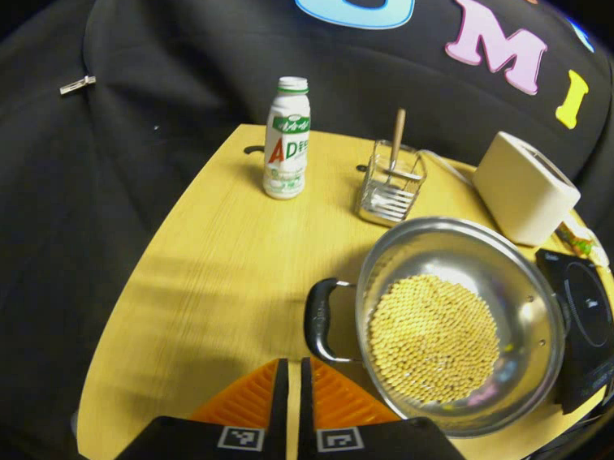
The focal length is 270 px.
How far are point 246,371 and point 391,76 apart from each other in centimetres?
73.6

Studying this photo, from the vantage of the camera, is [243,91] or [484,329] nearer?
[484,329]

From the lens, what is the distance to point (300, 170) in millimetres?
359

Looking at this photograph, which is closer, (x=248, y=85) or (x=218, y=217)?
(x=218, y=217)

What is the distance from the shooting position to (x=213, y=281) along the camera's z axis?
267 mm

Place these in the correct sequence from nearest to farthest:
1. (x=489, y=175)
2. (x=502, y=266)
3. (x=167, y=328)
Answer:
(x=167, y=328), (x=502, y=266), (x=489, y=175)

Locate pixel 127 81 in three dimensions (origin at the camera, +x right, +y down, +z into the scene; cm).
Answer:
(-45.5, -44.5, 44.3)

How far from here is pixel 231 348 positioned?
215mm

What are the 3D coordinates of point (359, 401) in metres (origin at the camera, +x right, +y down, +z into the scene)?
(0.023, 0.084, 0.089)

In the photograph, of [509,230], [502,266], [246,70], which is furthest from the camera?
[246,70]

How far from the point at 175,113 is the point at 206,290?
1.893 ft

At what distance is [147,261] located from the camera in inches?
10.60

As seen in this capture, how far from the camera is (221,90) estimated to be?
555 mm

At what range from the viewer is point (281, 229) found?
1.120 ft

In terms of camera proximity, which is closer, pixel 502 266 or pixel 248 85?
pixel 502 266

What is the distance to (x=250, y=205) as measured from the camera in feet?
1.208

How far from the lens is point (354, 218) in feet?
1.237

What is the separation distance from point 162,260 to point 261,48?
57.9 cm

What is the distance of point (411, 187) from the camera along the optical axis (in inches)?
12.72

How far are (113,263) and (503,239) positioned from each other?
905 millimetres

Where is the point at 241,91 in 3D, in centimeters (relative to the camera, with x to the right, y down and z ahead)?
(-16.2, -40.0, 56.3)

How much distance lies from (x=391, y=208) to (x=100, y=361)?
16.34 inches

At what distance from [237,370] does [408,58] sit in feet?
2.534
